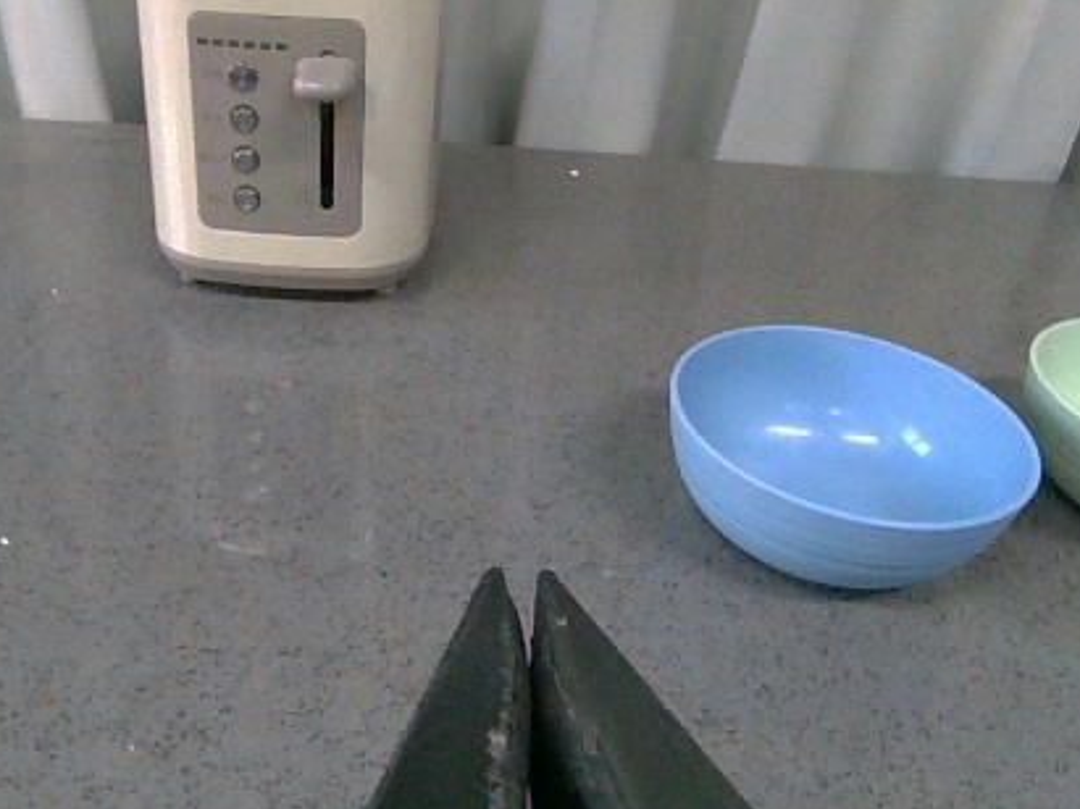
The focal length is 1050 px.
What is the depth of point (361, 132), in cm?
50.7
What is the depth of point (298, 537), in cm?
40.3
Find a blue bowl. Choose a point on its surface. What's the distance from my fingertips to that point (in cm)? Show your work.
Where the fingertips would meet: pixel (498, 609), depth: about 10.2 cm
Blue bowl: pixel (852, 453), depth: about 44.2 cm
Forward = object depth - fingertip depth = 44.2 - 10.2 = 34.0 cm
Right of the fingertips: about 18.0 cm
Down from the fingertips: about 0.6 cm
Straight-line distance = sqrt(forward^2 + right^2 + down^2) = sqrt(34.0^2 + 18.0^2 + 0.6^2) = 38.5 cm
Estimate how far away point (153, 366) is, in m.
0.511
